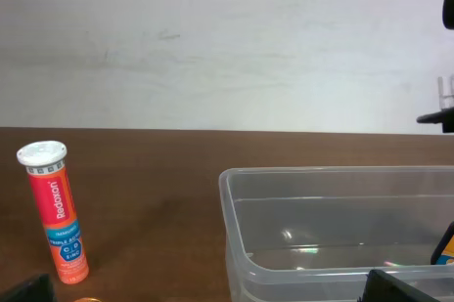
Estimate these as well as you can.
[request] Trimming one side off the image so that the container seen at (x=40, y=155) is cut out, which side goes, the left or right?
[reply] left
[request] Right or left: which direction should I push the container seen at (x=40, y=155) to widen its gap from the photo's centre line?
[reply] left
